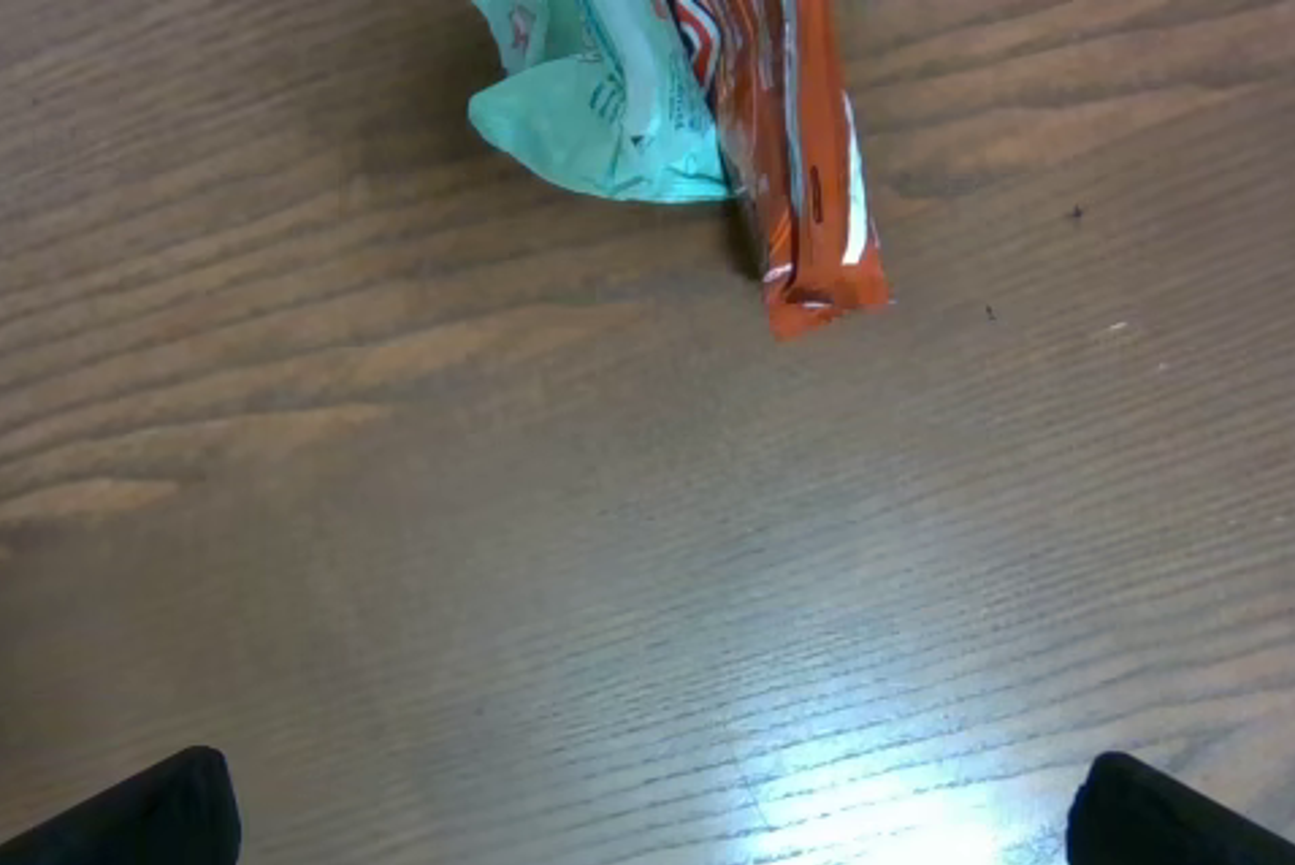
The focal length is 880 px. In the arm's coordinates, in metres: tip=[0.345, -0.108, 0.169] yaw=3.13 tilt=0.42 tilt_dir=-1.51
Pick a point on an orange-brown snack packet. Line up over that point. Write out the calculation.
Orange-brown snack packet: at (781, 104)
Where the gripper would land: (660, 577)
Gap right in the picture ≈ 0.032 m
Gap up in the picture ≈ 0.129 m
Picture right, in the arm's axes = (cos(yaw), sin(yaw)) = (cos(3.13), sin(3.13)) = (-1.000, 0.012)
Picture up, in the arm's axes = (-sin(yaw), cos(yaw)) = (-0.012, -1.000)
Move = gap right × picture right + gap up × picture up = 0.032 × (-1.000, 0.012) + 0.129 × (-0.012, -1.000) = (-0.034, -0.129) m
Goal = tip + move = (0.345, -0.108) + (-0.034, -0.129) = (0.311, -0.237) m
Distance to move = √((-0.034)² + (-0.129)²) = 0.133 m
Lined up to begin with (within 0.02 m)? 0.133 ≥ 0.02, so no
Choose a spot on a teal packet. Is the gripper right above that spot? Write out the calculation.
Teal packet: at (594, 112)
Where the gripper would land: (660, 577)
Gap right in the picture ≈ -0.016 m
Gap up in the picture ≈ 0.124 m
Picture right, in the arm's axes = (cos(yaw), sin(yaw)) = (cos(3.13), sin(3.13)) = (-1.000, 0.012)
Picture up, in the arm's axes = (-sin(yaw), cos(yaw)) = (-0.012, -1.000)
Move = gap right × picture right + gap up × picture up = -0.016 × (-1.000, 0.012) + 0.124 × (-0.012, -1.000) = (0.015, -0.124) m
Goal = tip + move = (0.345, -0.108) + (0.015, -0.124) = (0.360, -0.232) m
Distance to move = √(0.015² + (-0.124)²) = 0.125 m
Lined up (within 0.02 m)? 0.125 ≥ 0.02, so no
